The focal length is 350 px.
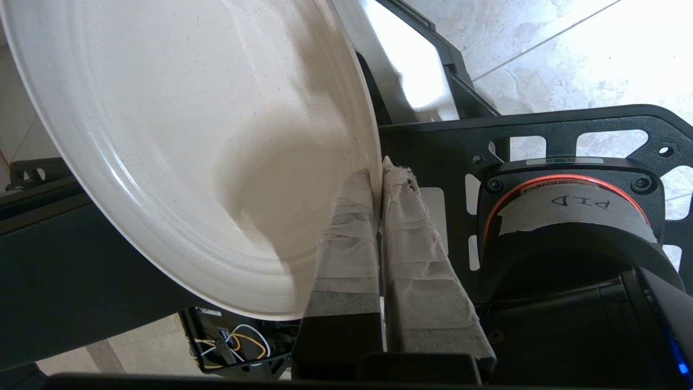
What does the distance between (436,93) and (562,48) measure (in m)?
0.286

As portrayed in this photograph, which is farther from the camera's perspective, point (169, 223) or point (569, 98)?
point (569, 98)

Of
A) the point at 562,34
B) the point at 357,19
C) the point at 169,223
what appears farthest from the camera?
the point at 562,34

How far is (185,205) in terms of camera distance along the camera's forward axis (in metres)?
0.225

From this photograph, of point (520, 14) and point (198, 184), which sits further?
point (520, 14)

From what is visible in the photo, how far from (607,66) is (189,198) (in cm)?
64.0

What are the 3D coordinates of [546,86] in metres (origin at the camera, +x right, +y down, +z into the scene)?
(0.340, -0.188, 0.595)

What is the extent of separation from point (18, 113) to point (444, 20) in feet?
5.031

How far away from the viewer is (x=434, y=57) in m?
0.429

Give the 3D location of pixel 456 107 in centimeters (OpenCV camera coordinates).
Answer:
(13.9, -11.3, 44.6)

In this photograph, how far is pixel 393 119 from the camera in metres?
0.467

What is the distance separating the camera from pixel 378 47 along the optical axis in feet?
1.440

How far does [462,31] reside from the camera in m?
0.615

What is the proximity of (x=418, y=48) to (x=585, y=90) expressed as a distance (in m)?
0.338

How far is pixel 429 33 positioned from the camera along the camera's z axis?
1.409 ft

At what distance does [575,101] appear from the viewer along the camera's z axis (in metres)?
0.586

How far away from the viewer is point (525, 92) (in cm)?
61.2

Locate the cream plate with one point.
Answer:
[189,136]
